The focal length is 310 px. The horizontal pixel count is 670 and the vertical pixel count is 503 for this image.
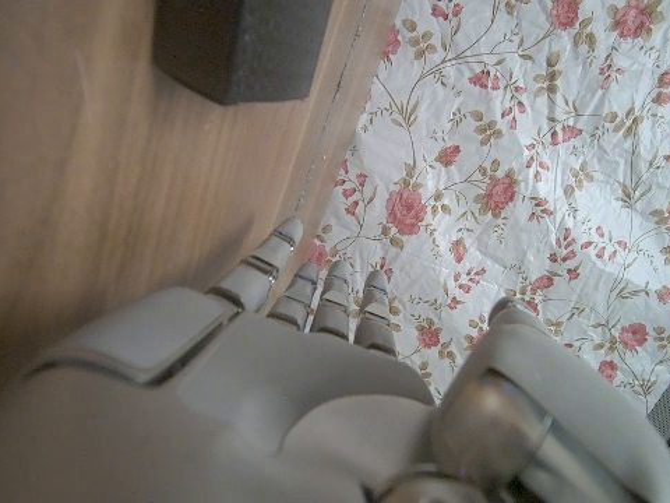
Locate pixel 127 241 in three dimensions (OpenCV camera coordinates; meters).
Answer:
(-0.062, -0.003, 0.100)

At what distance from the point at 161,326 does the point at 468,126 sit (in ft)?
1.95

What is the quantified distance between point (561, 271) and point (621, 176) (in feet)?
0.62

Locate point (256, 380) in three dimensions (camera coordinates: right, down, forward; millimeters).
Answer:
(-16, 24, 64)

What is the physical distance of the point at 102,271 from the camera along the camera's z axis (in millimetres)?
94

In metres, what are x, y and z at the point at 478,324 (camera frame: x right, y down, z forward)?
(0.296, 0.140, 0.611)

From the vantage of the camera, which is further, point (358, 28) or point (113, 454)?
point (358, 28)

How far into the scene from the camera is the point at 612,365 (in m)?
0.61

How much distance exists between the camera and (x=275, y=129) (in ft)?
0.60

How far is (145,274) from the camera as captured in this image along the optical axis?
115 mm

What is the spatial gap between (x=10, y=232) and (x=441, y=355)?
0.67 meters

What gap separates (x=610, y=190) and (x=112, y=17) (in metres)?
0.74

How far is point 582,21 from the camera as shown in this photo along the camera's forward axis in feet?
1.62

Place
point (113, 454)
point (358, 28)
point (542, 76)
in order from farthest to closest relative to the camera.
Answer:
point (542, 76) → point (358, 28) → point (113, 454)

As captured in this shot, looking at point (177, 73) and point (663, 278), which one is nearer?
point (177, 73)

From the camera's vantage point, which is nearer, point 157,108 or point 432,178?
point 157,108

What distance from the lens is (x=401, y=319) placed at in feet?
2.06

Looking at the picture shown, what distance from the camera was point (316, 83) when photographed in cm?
22.2

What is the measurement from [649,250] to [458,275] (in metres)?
0.37

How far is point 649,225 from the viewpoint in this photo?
0.55 metres

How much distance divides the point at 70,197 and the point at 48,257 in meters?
0.01

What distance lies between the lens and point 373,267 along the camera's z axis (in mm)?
609

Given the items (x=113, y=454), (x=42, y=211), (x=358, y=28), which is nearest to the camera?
(x=113, y=454)
